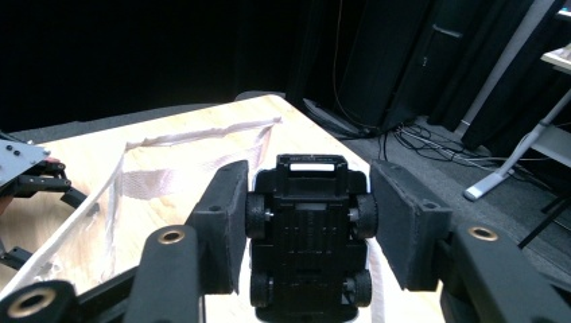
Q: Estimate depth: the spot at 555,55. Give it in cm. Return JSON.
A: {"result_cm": 109.7}
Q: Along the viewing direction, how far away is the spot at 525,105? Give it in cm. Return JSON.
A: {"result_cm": 161.1}
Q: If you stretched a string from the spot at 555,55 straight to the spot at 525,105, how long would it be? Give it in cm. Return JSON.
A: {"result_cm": 61.2}
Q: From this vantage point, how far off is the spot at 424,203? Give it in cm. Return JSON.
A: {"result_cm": 7.2}
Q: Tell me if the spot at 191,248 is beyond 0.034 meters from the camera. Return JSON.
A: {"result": true}
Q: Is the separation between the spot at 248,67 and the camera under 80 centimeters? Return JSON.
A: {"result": false}
